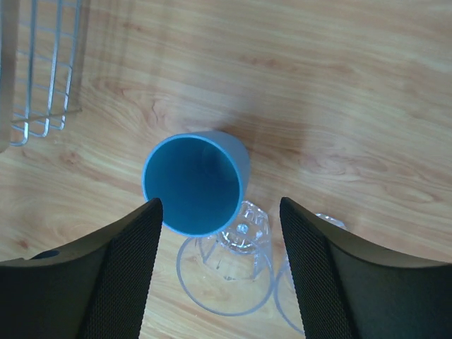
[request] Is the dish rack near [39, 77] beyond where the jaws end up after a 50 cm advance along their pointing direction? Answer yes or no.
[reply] No
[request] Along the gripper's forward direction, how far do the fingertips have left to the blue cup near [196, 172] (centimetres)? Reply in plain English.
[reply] The blue cup near [196, 172] is 9.7 cm ahead.
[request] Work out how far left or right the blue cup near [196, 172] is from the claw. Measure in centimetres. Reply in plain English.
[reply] About 2.6 cm to the left.
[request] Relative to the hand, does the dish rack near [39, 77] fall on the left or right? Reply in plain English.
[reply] Confirmed: left.
